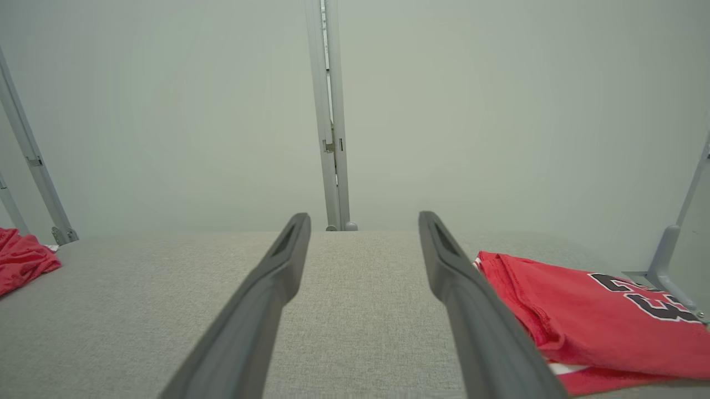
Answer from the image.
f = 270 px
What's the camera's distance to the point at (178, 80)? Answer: Roughly 76.3 cm.
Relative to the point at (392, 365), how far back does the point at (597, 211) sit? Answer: by 50.3 cm
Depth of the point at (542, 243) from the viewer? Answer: I'd estimate 47.1 cm.
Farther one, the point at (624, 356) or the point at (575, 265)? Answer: The point at (575, 265) is further away.
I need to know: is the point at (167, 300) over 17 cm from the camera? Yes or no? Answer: yes
